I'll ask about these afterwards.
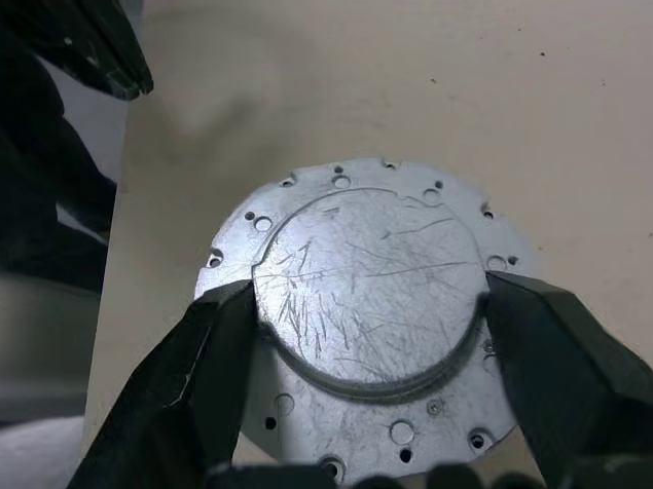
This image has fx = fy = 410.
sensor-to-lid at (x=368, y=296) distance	10 cm
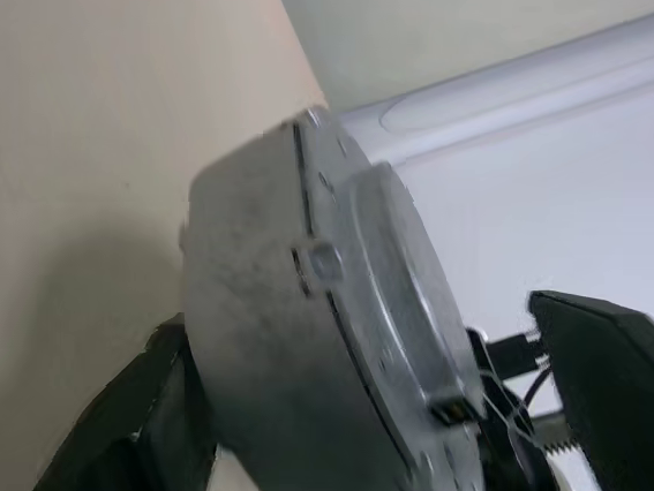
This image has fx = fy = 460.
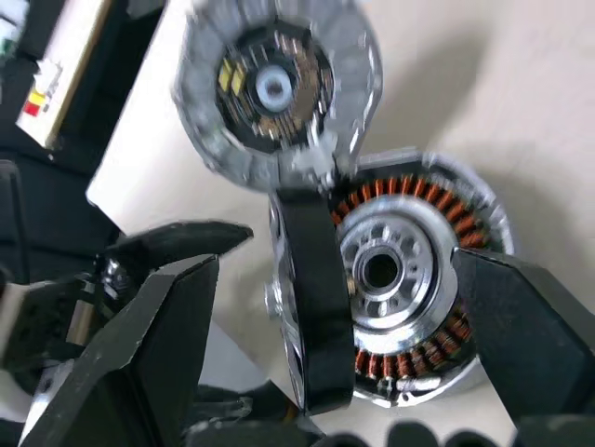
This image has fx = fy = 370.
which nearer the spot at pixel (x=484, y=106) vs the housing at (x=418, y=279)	the housing at (x=418, y=279)
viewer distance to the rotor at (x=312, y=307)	11 cm
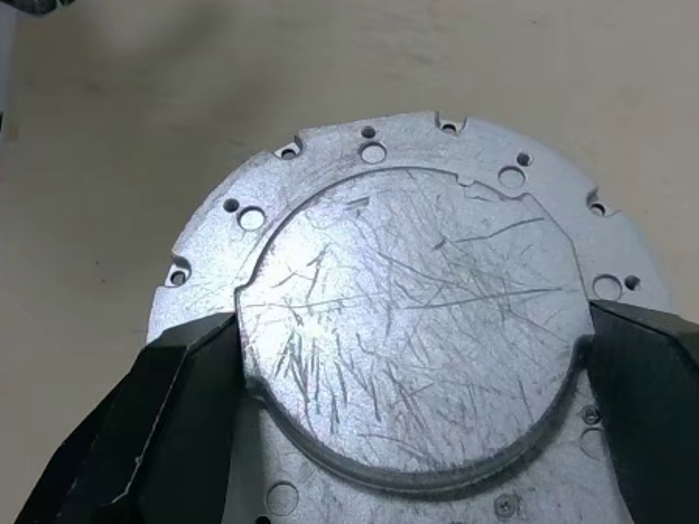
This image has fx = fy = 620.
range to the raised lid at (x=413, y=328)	10 cm
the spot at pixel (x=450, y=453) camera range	9 cm
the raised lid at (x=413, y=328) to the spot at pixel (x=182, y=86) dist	11 cm
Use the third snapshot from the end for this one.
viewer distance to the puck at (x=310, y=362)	7 cm
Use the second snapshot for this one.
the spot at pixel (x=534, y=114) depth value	96 cm
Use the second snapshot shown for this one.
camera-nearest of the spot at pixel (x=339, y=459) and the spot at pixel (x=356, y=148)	the spot at pixel (x=339, y=459)
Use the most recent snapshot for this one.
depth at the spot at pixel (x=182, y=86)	17 cm
